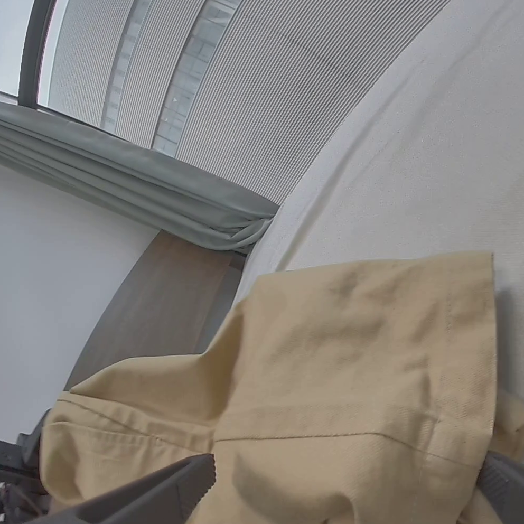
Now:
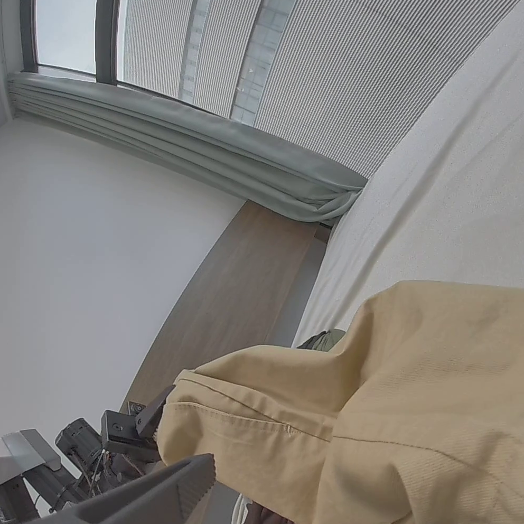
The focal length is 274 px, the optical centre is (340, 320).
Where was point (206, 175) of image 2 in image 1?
[119, 205]
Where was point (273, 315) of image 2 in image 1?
[189, 347]
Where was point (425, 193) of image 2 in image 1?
[321, 209]
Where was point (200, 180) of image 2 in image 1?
[113, 210]
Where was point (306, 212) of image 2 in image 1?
[219, 240]
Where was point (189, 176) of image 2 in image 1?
[102, 206]
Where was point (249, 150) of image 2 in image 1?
[161, 179]
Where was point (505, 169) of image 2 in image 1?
[383, 176]
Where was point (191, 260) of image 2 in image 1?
[103, 294]
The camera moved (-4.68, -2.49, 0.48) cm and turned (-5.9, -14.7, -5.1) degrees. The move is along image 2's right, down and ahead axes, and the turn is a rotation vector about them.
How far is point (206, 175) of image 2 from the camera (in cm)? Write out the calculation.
Same point in image 1: (119, 205)
Lens distortion: too large to triangulate
Depth by eye ≈ 118.1 cm
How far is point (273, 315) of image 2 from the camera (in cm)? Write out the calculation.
Same point in image 1: (189, 347)
Lens distortion: too large to triangulate
Depth by eye ≈ 109.7 cm
